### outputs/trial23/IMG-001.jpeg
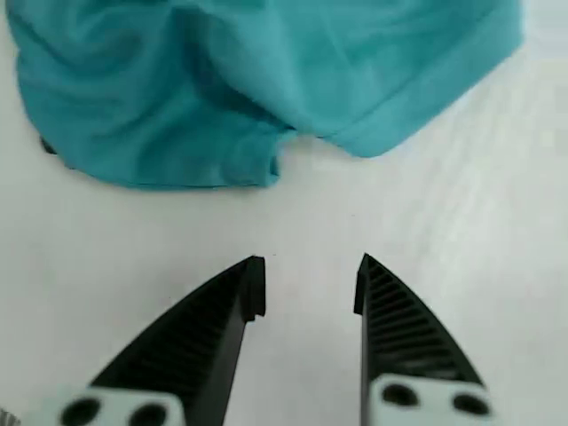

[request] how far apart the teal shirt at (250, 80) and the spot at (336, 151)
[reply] 5.2 centimeters
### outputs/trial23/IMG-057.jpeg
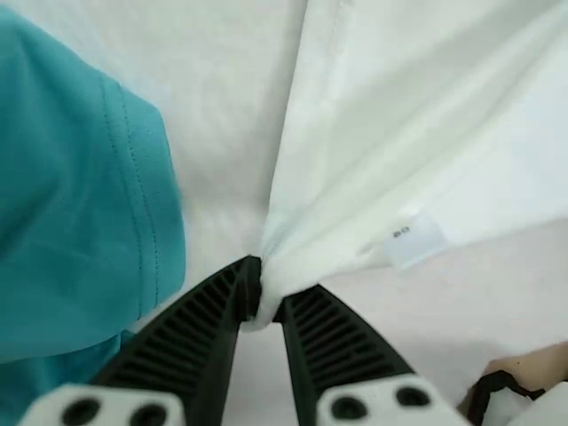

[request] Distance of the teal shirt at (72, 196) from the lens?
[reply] 16.6 centimeters
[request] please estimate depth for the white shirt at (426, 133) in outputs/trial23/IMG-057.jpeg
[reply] 15.6 centimeters
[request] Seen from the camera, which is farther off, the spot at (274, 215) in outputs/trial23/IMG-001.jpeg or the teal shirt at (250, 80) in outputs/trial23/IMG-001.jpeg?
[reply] the spot at (274, 215) in outputs/trial23/IMG-001.jpeg
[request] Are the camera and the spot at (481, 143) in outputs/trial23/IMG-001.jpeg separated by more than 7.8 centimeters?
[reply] yes
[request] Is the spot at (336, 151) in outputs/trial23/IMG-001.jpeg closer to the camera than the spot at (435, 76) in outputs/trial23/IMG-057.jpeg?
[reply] no
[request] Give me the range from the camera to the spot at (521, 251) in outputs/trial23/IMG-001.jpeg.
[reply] 17.2 centimeters
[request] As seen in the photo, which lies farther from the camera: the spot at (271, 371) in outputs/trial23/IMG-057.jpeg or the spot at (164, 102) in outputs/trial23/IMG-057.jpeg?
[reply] the spot at (271, 371) in outputs/trial23/IMG-057.jpeg
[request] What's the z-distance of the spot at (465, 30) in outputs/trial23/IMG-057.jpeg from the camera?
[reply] 14.8 centimeters
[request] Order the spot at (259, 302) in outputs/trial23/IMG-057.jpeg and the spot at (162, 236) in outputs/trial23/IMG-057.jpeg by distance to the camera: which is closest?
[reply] the spot at (259, 302) in outputs/trial23/IMG-057.jpeg
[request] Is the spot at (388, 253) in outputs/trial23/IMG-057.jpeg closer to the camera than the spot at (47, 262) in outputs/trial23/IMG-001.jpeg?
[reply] yes
